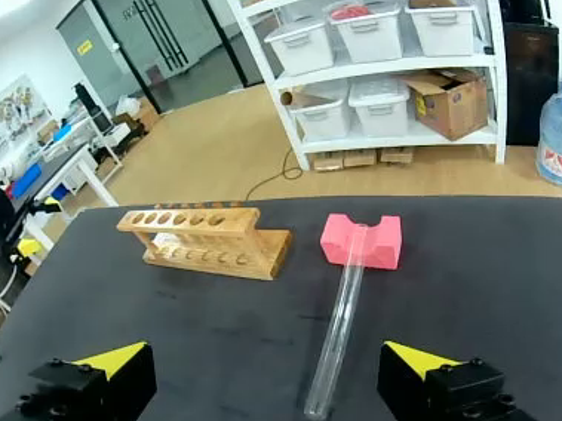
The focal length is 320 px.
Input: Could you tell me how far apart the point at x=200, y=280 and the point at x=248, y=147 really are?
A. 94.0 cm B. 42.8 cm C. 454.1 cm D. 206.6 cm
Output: D.
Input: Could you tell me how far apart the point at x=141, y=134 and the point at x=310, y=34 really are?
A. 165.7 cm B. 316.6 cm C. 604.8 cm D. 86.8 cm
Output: B.
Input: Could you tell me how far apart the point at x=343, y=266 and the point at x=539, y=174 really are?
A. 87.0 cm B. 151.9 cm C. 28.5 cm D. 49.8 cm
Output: B.
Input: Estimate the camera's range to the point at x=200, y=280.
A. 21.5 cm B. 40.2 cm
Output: B.
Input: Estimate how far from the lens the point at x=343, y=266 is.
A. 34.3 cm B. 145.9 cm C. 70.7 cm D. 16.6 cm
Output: A.
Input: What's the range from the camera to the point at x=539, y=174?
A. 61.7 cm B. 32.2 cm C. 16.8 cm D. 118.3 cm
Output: D.
